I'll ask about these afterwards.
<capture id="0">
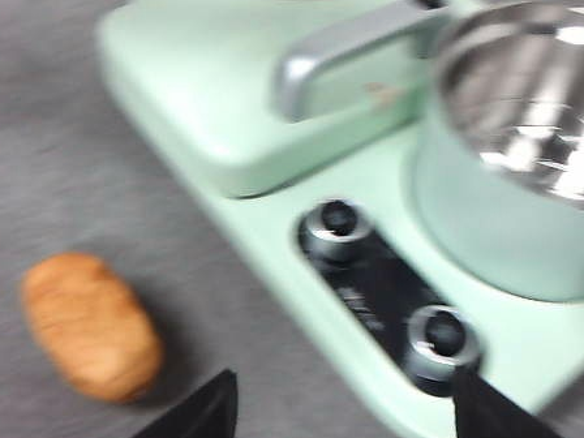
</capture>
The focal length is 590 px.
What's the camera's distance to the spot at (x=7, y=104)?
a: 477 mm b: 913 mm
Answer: a
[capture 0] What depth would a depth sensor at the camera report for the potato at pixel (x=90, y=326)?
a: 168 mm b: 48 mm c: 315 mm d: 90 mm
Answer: c
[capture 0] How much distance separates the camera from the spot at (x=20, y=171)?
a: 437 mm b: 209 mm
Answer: a
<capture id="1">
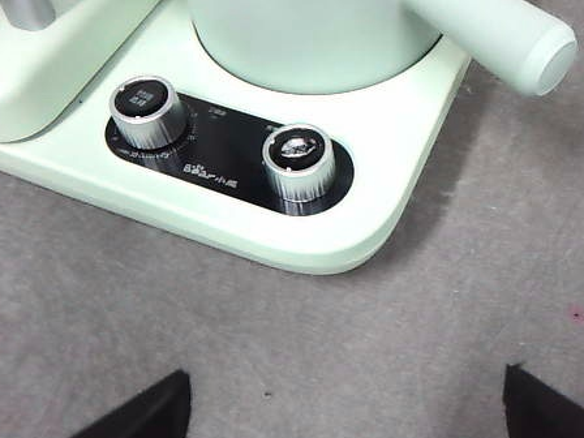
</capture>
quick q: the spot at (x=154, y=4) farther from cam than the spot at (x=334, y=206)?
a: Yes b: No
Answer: a
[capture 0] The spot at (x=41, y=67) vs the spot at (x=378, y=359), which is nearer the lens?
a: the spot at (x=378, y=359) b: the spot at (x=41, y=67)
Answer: a
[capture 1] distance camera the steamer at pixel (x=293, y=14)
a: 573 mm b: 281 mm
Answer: b
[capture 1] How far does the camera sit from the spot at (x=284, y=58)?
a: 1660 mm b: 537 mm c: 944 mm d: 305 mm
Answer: d
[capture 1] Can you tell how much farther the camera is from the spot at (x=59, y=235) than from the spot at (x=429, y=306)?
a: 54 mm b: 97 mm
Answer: a
